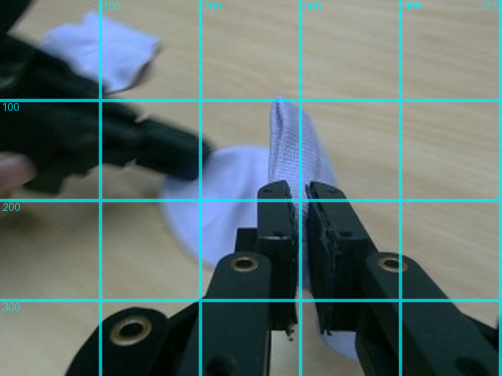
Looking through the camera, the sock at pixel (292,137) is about 5.3 inches away.
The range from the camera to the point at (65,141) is 6.0 inches.
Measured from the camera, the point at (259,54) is 11.2 inches away.
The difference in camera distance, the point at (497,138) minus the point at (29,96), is 1.5 inches.
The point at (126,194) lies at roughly 8.3 inches from the camera.
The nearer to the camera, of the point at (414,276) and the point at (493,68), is the point at (414,276).
